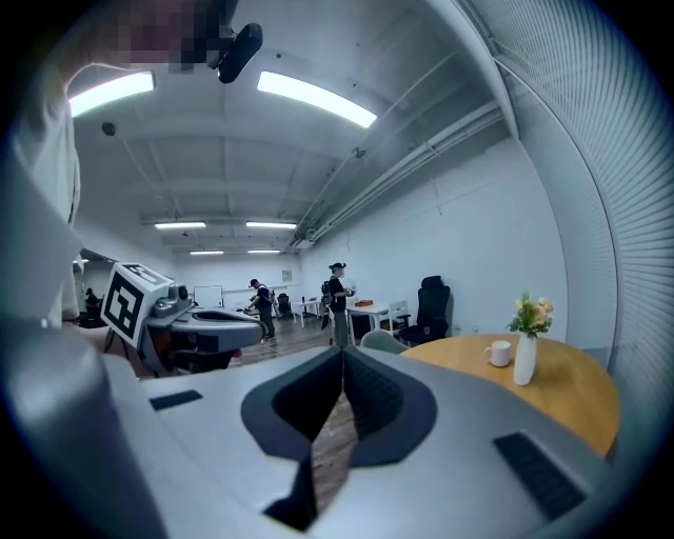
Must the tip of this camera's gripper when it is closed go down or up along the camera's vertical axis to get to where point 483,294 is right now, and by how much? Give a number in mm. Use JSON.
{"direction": "down", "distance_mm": 306}

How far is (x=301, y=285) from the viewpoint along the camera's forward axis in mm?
6790

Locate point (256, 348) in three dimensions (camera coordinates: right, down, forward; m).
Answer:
(-1.850, 1.828, 3.055)

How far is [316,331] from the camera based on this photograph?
429.9 cm

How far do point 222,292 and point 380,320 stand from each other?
256.44 inches

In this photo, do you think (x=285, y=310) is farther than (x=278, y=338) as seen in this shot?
Yes

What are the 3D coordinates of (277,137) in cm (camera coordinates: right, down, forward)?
(-107.5, -222.4, 218.4)

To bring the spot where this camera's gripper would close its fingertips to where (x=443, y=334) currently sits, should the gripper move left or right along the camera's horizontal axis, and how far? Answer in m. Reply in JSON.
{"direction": "right", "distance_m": 1.325}

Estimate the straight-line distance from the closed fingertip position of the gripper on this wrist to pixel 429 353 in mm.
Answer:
957

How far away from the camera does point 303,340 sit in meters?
3.56

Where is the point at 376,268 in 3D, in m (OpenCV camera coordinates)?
(0.803, 0.053, 3.447)

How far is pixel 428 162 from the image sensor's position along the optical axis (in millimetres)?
2210

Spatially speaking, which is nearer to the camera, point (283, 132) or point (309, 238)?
point (283, 132)

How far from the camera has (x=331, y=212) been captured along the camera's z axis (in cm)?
466.0

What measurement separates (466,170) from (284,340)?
16.031ft

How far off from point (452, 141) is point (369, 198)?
172.0 cm

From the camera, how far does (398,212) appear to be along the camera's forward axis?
9.373ft

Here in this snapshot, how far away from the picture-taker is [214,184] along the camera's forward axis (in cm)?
292.6

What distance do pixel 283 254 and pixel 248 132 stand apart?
5178 mm

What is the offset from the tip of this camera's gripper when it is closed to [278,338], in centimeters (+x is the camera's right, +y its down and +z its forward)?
(-159.8, 182.7, 368.7)

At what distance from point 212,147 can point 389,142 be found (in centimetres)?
340.5

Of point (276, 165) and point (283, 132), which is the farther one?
point (276, 165)

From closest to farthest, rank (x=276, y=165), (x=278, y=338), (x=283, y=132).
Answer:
1. (x=283, y=132)
2. (x=276, y=165)
3. (x=278, y=338)

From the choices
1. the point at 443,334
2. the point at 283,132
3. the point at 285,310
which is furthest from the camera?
the point at 285,310

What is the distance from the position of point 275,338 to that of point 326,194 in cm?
407.3

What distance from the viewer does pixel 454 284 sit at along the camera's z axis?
6.593 feet

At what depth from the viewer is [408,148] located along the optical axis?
231.4 cm
